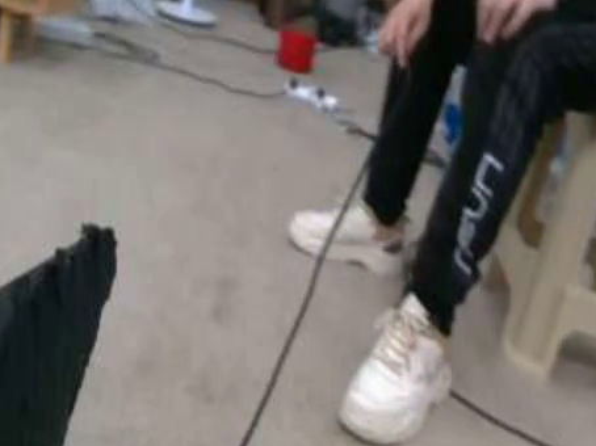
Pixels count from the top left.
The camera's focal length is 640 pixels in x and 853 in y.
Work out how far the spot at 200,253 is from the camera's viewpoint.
About 1.37m from the camera.

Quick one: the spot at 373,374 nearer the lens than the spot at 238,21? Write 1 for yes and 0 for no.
1

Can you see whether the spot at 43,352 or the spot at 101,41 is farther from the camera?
the spot at 101,41

